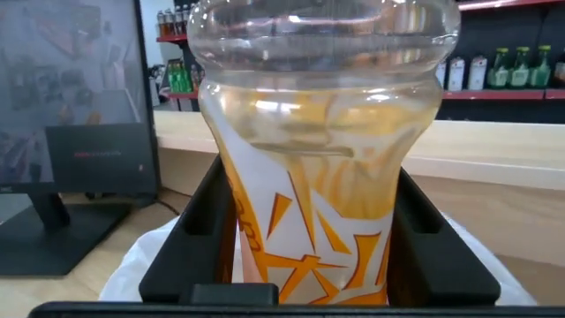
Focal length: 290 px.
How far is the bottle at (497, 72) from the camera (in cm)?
148.7
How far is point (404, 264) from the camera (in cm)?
7.8
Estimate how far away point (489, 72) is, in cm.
145.1
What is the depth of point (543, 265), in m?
0.366
